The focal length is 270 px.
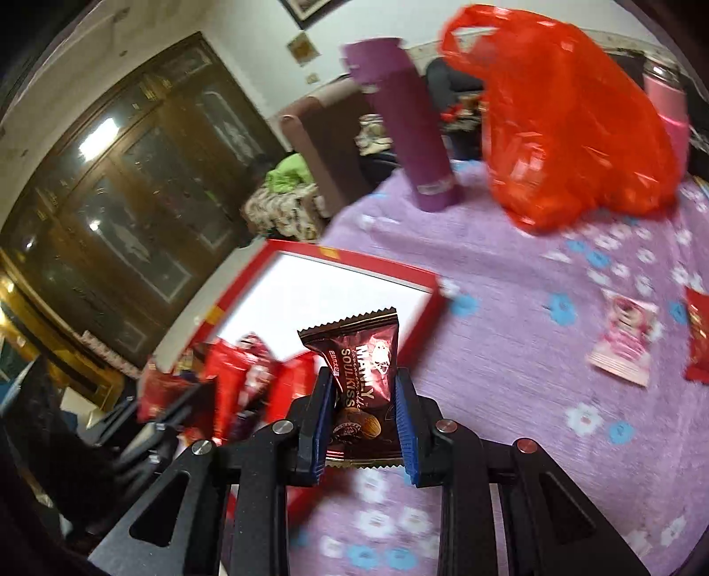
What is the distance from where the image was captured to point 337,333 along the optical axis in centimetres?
12.3

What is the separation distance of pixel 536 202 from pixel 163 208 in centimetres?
306.9

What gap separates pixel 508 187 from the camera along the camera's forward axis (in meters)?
0.222

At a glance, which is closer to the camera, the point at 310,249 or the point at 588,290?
the point at 588,290

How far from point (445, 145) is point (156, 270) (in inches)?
119.22

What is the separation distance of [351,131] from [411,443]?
55.43 inches

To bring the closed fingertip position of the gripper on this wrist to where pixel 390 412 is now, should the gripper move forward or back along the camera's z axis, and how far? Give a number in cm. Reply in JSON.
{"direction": "back", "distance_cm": 2.3}

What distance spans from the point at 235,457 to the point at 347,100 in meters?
1.446

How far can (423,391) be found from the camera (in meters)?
0.190

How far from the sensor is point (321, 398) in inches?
3.70

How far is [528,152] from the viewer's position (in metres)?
0.191

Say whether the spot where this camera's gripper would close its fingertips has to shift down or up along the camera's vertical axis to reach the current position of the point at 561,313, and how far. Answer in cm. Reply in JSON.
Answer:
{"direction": "up", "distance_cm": 3.1}

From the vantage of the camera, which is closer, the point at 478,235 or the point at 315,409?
the point at 315,409

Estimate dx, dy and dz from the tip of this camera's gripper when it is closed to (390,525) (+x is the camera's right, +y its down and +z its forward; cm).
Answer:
(1.8, 10.8, 0.7)

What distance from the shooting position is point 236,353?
239mm

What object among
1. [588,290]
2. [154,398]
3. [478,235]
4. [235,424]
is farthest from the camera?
[478,235]

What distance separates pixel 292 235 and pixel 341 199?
0.799 metres

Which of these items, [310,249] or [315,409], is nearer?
[315,409]

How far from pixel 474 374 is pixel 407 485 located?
9.1 centimetres

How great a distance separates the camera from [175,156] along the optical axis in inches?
79.81

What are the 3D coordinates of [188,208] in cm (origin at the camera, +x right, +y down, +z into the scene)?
(-183.7, -102.1, 233.9)

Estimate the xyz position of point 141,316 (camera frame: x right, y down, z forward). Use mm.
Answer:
(-2387, 116, 2247)

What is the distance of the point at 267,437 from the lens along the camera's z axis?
0.072m

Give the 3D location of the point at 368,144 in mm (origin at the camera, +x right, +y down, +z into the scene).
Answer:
(30, -774, 1151)

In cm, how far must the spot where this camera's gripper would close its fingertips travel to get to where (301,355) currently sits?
9.7

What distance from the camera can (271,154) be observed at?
2.769 metres

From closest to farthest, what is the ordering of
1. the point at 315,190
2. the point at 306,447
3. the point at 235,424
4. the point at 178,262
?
the point at 306,447, the point at 235,424, the point at 315,190, the point at 178,262
